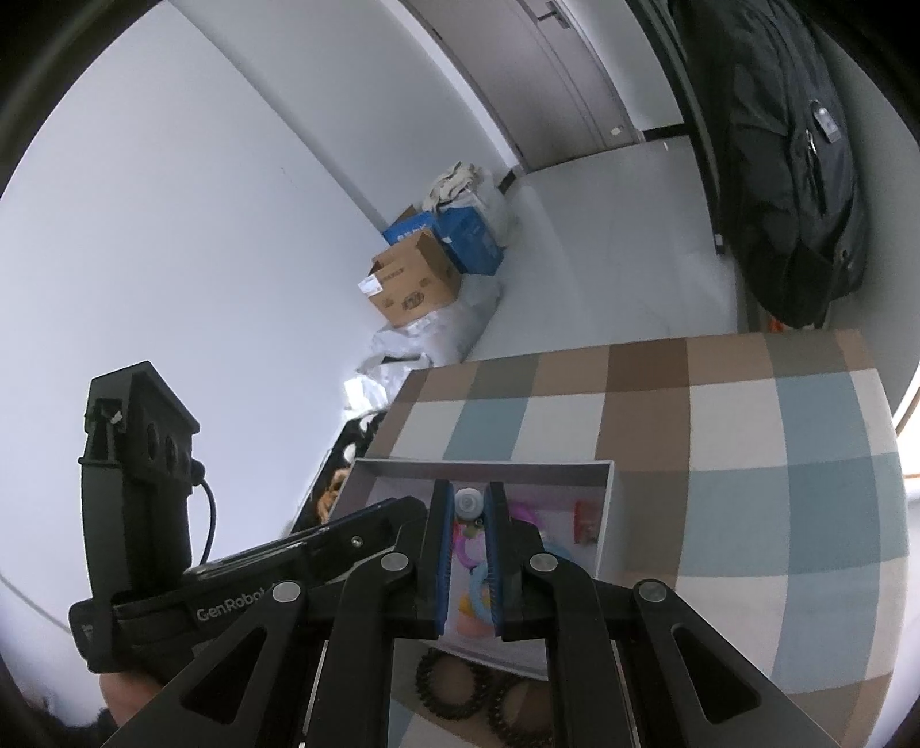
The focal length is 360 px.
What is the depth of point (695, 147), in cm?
56.4
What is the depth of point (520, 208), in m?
1.702
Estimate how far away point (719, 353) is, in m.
0.203
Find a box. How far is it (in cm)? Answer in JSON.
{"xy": [413, 279], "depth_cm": 105.7}
